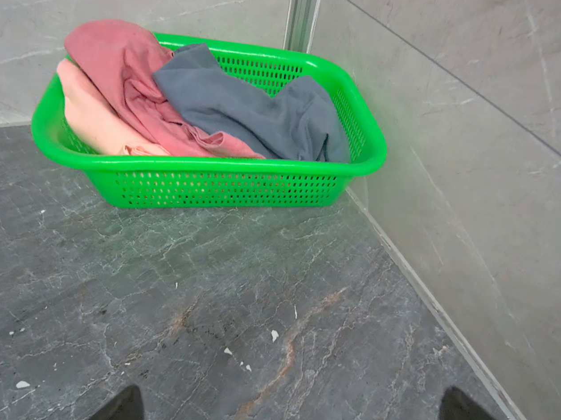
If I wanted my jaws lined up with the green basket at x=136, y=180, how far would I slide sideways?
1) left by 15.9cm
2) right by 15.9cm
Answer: 1
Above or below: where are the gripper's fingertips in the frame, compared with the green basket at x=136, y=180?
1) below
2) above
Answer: 1
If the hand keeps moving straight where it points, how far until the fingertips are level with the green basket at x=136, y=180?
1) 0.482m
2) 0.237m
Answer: 2
